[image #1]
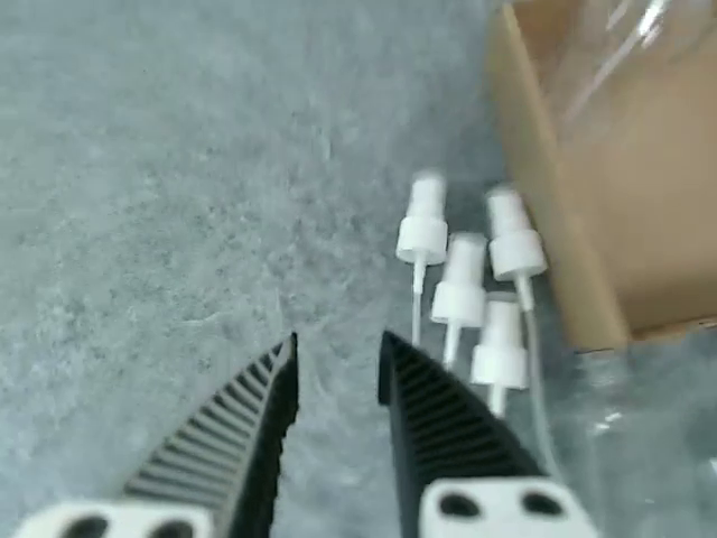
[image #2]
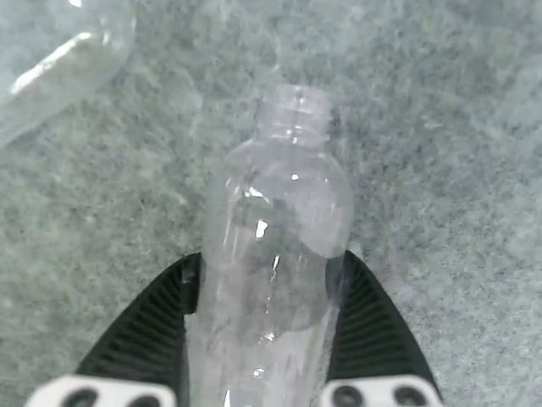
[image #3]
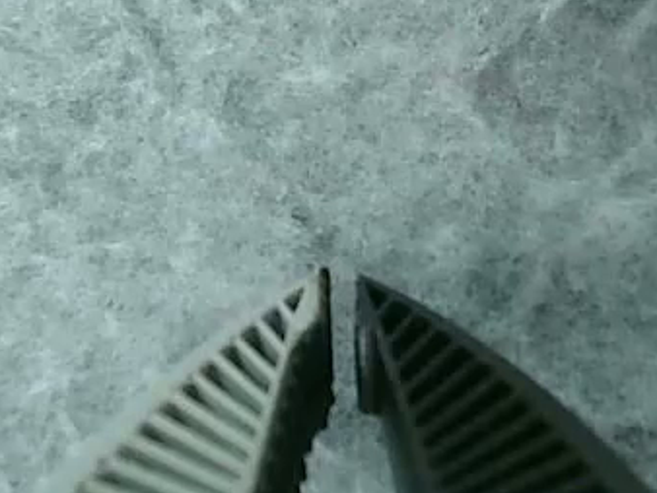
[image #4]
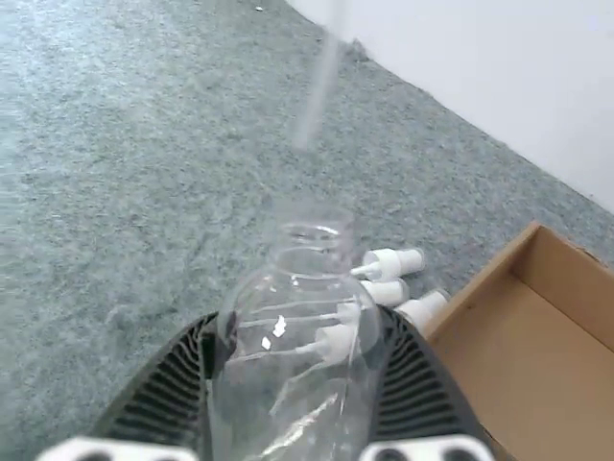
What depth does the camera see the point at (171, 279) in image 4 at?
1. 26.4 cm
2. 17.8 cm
1.
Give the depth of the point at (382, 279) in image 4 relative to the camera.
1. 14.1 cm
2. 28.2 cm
2.
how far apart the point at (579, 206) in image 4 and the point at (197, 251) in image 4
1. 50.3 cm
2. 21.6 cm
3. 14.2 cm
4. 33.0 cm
4.
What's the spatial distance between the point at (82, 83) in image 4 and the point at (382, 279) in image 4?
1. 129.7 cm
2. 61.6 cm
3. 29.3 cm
3.
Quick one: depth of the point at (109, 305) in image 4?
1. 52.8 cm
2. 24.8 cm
2.
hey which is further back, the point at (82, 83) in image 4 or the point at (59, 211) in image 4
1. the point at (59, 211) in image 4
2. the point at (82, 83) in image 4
2.
